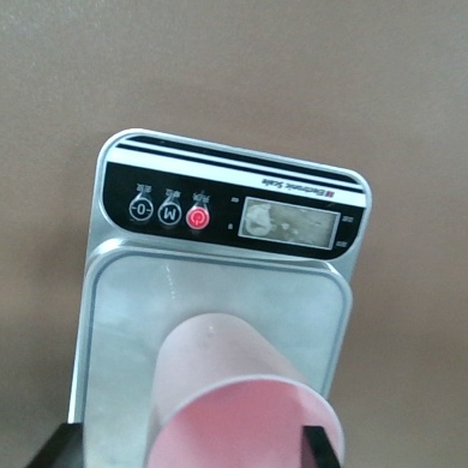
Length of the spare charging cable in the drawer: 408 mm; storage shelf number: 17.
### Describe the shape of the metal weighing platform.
Rectangular with rounded corners

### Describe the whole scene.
A silver electronic scale with a black control panel sits on a plain brown surface, appearing upside down to the camera. A pink cup lies over its metal platform with the open end toward the bottom of the view. Dark gripper tips are visible at the bottom edge.

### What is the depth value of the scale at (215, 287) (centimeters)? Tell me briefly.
Around 24.4 cm.

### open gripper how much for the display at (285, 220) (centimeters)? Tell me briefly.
2.1 cm

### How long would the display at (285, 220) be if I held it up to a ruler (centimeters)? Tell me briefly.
I make the display at (285, 220) about 5.3 cm.

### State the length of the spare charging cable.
The spare charging cable is 408 mm long.

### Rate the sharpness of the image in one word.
Soft

